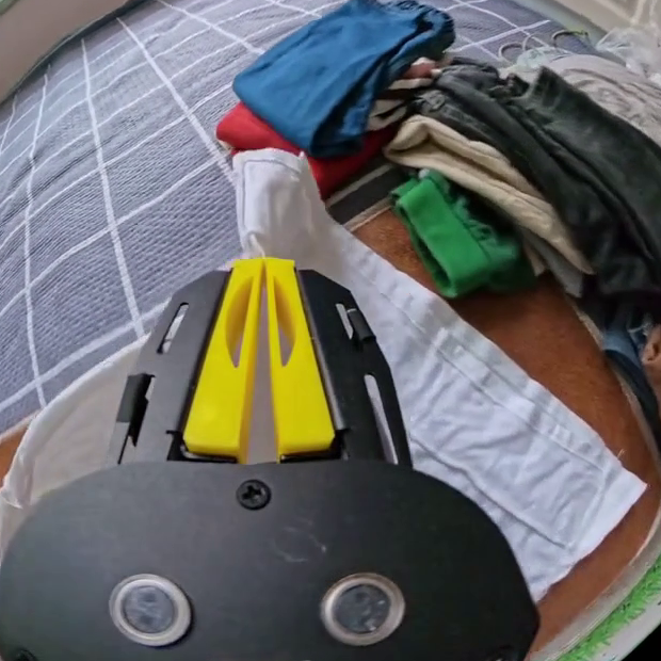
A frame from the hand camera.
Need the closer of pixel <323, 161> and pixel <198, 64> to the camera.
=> pixel <323, 161>
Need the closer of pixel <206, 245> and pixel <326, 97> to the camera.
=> pixel <326, 97>
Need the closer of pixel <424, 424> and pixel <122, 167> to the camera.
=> pixel <424, 424>
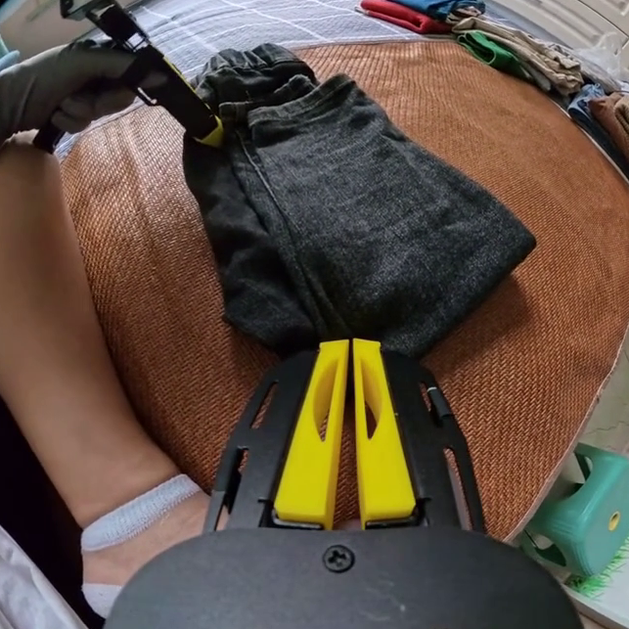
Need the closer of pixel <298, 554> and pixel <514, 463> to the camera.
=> pixel <298, 554>
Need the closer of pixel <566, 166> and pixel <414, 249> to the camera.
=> pixel <414, 249>
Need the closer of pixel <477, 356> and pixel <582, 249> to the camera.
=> pixel <477, 356>
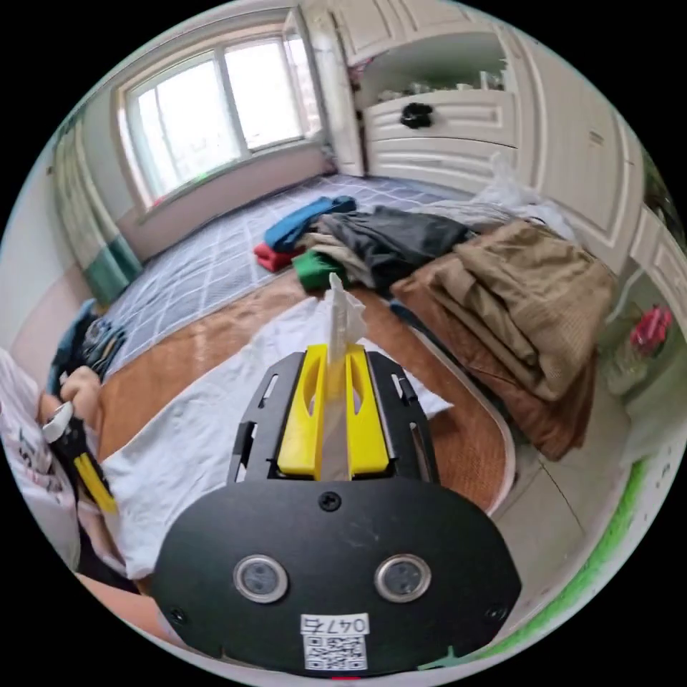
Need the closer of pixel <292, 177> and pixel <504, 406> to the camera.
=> pixel <504, 406>
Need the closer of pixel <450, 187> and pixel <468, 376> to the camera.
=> pixel <468, 376>
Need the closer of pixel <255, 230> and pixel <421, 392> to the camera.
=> pixel <421, 392>
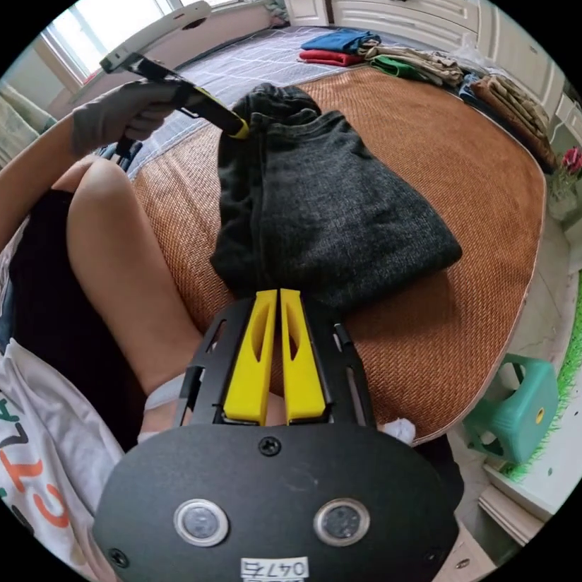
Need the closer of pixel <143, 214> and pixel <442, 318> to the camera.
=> pixel <442, 318>
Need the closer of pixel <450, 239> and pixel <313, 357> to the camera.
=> pixel <313, 357>
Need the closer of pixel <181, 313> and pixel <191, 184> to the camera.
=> pixel <181, 313>
